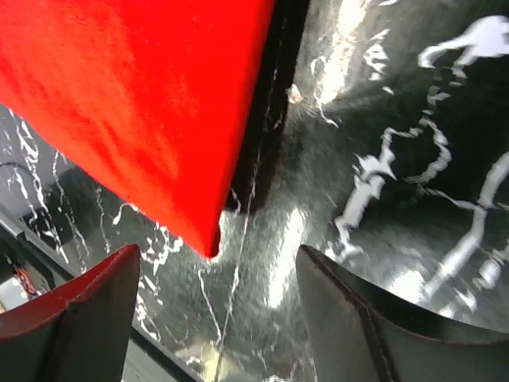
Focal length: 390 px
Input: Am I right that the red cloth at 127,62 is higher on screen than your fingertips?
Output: Yes.
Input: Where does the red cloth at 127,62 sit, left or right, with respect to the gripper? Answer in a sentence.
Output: The lateral correction needed for the red cloth at 127,62 is to the left.
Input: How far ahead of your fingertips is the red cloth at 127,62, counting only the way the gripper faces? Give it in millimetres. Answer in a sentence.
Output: The fingertips would draw level with the red cloth at 127,62 after a forward move of 59 millimetres.
